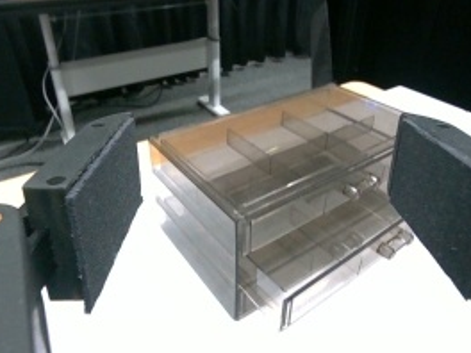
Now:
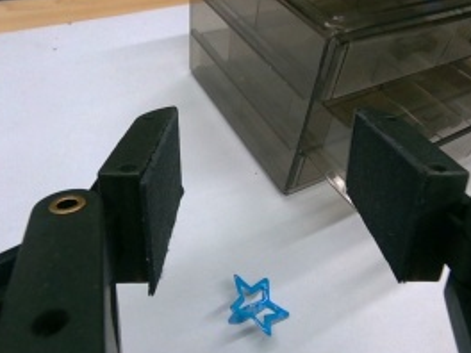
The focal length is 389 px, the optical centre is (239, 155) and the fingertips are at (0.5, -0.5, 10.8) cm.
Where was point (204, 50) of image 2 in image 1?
[164, 210]
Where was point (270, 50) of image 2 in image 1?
[204, 216]
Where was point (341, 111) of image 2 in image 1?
[261, 258]
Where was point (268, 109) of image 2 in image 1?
[213, 257]
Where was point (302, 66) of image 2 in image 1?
[226, 231]
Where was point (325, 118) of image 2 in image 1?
[251, 264]
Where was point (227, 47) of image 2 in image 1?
[180, 207]
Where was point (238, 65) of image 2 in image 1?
[187, 221]
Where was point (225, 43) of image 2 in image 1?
[178, 208]
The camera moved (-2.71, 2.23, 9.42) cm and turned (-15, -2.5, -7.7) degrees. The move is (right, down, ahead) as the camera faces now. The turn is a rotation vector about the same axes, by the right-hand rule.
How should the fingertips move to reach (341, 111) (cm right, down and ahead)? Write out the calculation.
Same point in image 1: (261, 258)
Lens distortion: small
Without the rotation = (261, 258) rotated by (15, 2.5, 7.7) degrees = (270, 157)
Parallax in x = 270 - 341 = -71 px
Pixels from centre = 270 - 239 = 31 px
Depth = (focal length · move right - pixels from centre · move ahead) / parallax = (389 · (-2.71) - 31 · 9.42) / (-71) = (-1054.19 - 292.02) / (-71) = -1346.21 / (-71) = 19.0 cm
Right of the camera = (x - centre x) · depth / focal length = (341 - 239) · 19.0 / 389 = 5.0 cm
Down from the camera = (y - centre y) · depth / focal length = (111 - 155) · 19.0 / 389 = -2.1 cm
From the fingertips = (right, down, depth) - fingertips = (5.0, -2.1, 19.0) - (0.5, -0.5, 10.8) = (4.5, -1.6, 8.2) cm
Would the fingertips close on that exact spot? no
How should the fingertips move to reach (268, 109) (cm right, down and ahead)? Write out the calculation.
Same point in image 1: (213, 257)
Lens distortion: small
Without the rotation = (213, 257) rotated by (15, 2.5, 7.7) degrees = (224, 150)
Parallax in x = 224 - 268 = -44 px
Pixels from centre = 224 - 239 = -15 px
Depth = (focal length · move right - pixels from centre · move ahead) / parallax = (389 · (-2.71) - (-15) · 9.42) / (-44) = (-1054.19 - (-141.3)) / (-44) = -912.89 / (-44) = 20.7 cm
Right of the camera = (x - centre x) · depth / focal length = (268 - 239) · 20.7 / 389 = 1.5 cm
Down from the camera = (y - centre y) · depth / focal length = (109 - 155) · 20.7 / 389 = -2.4 cm
From the fingertips = (right, down, depth) - fingertips = (1.5, -2.4, 20.7) - (0.5, -0.5, 10.8) = (1.0, -1.9, 9.9) cm
Would the fingertips close on that exact spot? no
